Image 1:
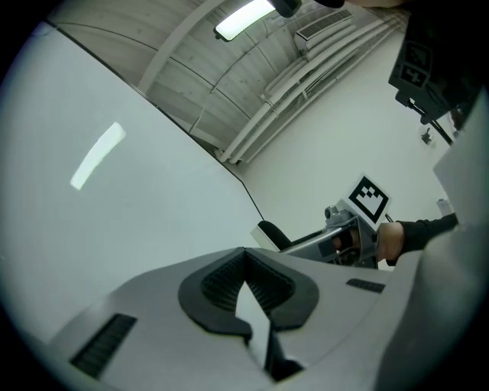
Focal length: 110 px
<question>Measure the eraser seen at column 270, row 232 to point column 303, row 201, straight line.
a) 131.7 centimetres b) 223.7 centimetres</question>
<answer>a)</answer>
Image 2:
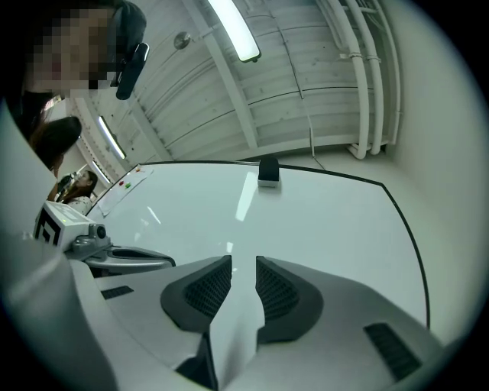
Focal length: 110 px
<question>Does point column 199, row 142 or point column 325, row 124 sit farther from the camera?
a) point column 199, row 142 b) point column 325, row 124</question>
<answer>a)</answer>
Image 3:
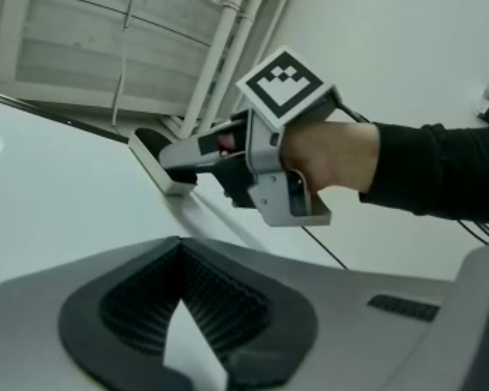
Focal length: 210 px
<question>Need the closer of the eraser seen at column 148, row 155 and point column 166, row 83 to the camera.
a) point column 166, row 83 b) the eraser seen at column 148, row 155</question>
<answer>b)</answer>
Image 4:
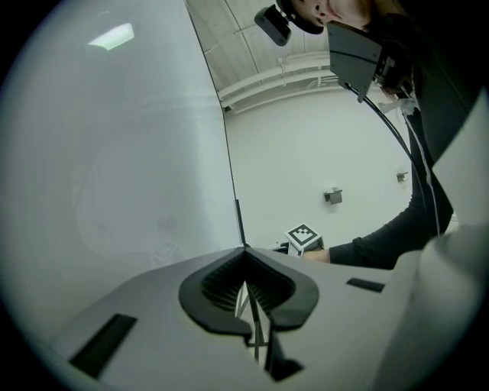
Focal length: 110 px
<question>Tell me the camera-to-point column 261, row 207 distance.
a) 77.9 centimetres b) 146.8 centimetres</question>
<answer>b)</answer>
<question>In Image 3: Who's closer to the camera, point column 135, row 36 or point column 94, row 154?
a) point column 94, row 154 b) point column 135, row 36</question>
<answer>a)</answer>
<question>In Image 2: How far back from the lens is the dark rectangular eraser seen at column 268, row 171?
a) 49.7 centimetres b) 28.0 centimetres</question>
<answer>b)</answer>
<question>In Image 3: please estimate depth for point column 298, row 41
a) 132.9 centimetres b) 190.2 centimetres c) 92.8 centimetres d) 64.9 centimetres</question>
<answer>a)</answer>
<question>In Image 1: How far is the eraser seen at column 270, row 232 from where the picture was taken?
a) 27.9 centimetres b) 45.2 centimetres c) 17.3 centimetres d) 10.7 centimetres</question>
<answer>c)</answer>
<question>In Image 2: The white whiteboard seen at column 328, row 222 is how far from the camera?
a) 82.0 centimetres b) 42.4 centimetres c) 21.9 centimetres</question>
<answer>c)</answer>
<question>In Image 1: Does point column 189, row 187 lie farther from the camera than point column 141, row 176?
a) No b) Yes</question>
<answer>b)</answer>
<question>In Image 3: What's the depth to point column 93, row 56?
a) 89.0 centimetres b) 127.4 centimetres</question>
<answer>a)</answer>
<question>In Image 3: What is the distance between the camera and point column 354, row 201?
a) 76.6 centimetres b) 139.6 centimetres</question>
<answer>b)</answer>
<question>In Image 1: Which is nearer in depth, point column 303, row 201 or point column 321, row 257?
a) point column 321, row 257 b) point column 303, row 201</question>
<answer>a)</answer>
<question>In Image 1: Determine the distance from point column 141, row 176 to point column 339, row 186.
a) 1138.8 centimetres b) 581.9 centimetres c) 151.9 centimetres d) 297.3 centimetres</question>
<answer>c)</answer>
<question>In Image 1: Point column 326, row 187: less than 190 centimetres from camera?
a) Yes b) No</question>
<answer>a)</answer>
